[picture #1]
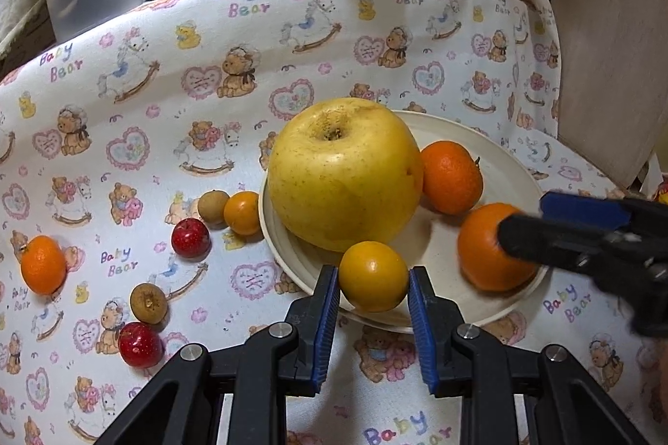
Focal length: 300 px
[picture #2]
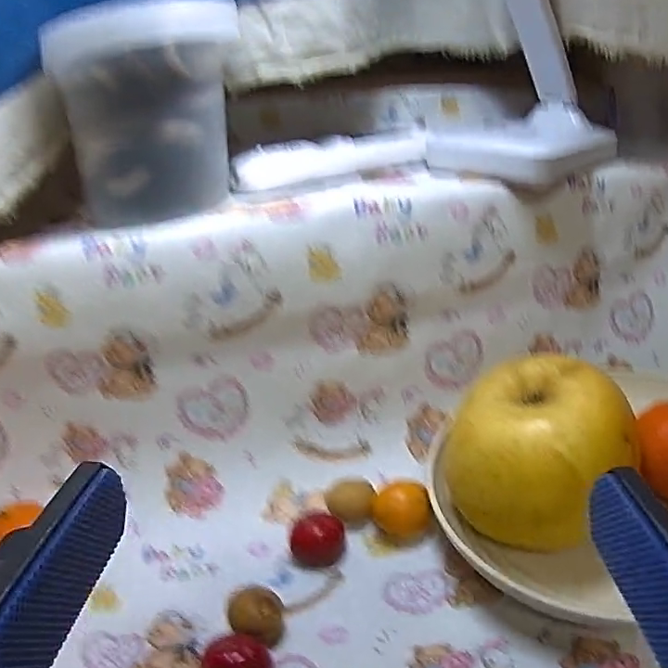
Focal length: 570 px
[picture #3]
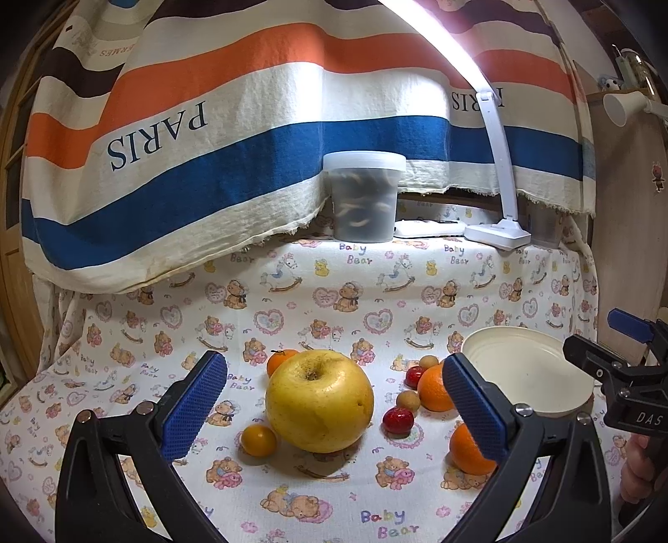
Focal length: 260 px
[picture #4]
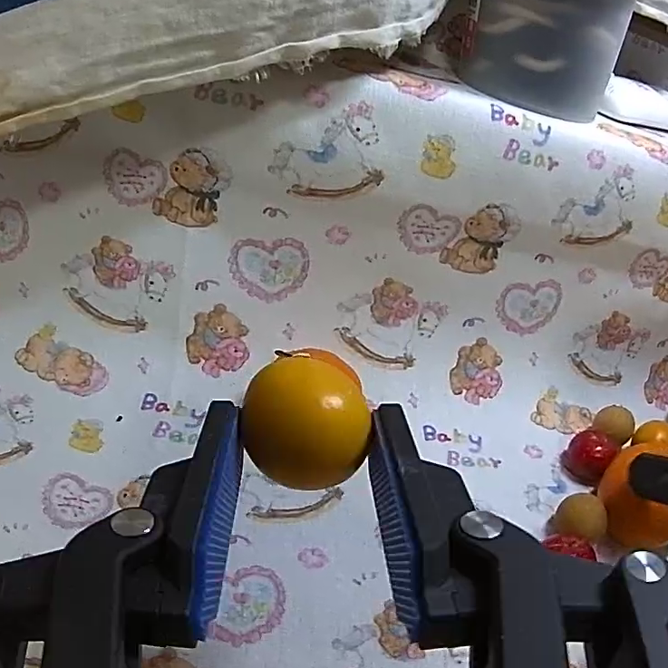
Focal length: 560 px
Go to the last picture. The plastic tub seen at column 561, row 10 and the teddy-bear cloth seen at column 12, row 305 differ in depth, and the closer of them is the plastic tub.
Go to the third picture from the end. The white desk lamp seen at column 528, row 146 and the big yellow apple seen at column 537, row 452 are 17.0 cm apart.
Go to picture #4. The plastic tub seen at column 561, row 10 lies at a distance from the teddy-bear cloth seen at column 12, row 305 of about 29.2 cm.
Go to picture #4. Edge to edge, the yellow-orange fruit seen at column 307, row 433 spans 2.7 cm.
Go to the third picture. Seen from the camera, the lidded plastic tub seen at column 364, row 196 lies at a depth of 27.9 cm.
